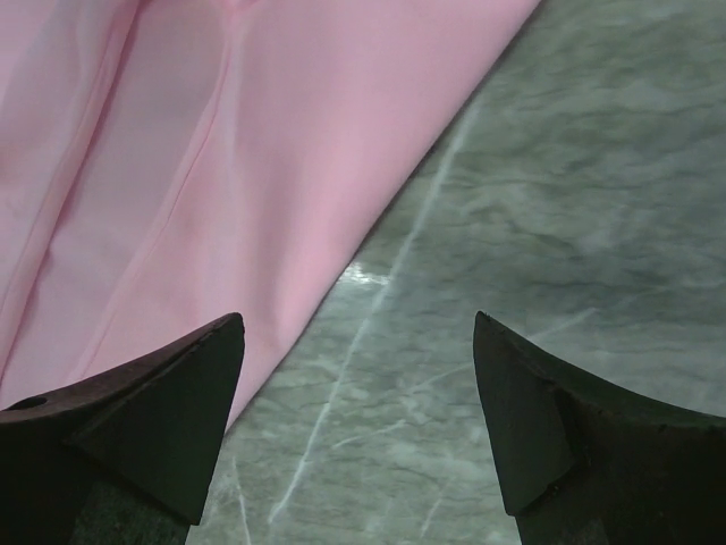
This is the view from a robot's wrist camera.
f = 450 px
Which is nearest the camera out of the surface at (272, 169) and the surface at (76, 291)?
A. the surface at (76, 291)
B. the surface at (272, 169)
Answer:
B
Estimate depth: the surface at (456, 131).
A. 13 inches
B. 7 inches
Answer:
B
how far away is the surface at (338, 256) from the camera in this shot
A. 5 inches
B. 8 inches
Answer:
B
